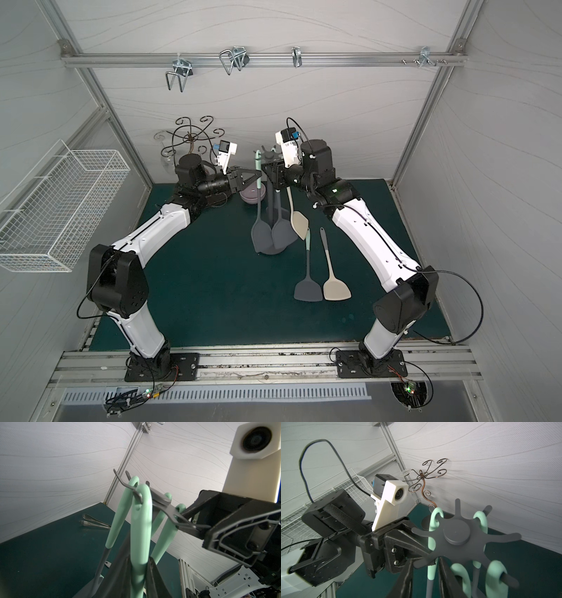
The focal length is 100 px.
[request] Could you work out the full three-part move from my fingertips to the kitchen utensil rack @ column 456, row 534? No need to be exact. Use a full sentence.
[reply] To bring the fingertips to the kitchen utensil rack @ column 456, row 534, the gripper must move 36 mm to the right, 14 mm up and 24 mm forward.
